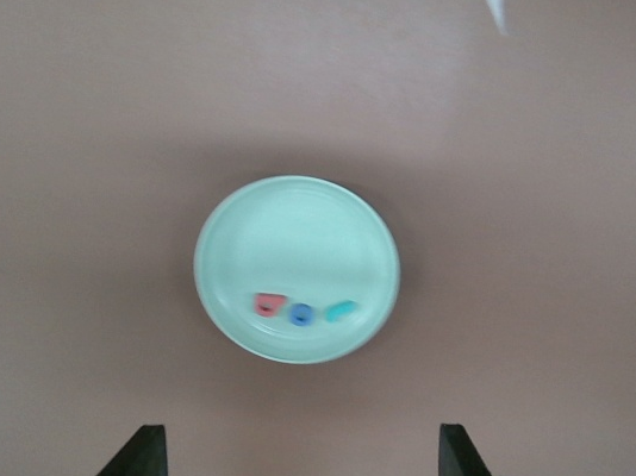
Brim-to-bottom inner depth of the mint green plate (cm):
2.2 cm
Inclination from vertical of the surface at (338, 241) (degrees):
87 deg
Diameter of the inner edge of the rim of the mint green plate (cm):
19.1 cm
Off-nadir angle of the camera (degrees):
17 deg
